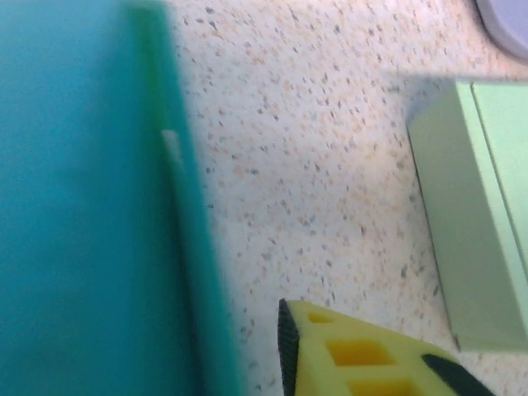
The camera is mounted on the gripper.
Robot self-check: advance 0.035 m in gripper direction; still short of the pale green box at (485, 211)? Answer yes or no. yes
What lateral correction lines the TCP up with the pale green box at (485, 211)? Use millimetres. right: 89 mm
